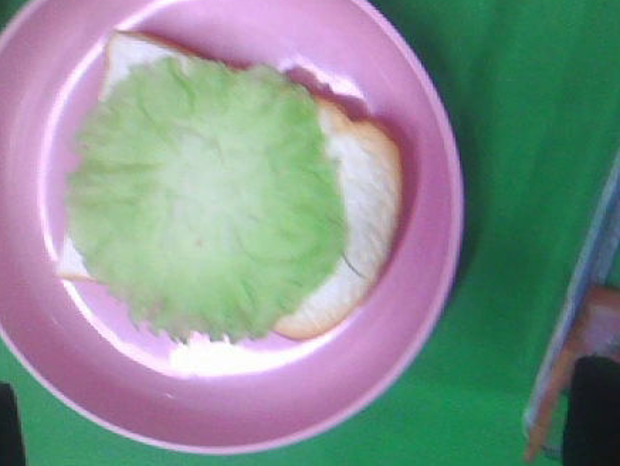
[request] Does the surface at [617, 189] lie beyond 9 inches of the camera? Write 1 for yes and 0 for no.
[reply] 1
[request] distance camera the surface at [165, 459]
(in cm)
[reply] 33 centimetres, roughly.
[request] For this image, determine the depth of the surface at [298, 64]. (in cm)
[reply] Somewhere near 28 centimetres.
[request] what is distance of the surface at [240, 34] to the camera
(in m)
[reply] Maybe 0.28 metres.
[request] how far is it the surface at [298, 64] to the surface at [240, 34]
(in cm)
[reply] Looks like 3 centimetres.
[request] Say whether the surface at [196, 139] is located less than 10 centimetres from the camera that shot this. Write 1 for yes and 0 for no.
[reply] 0
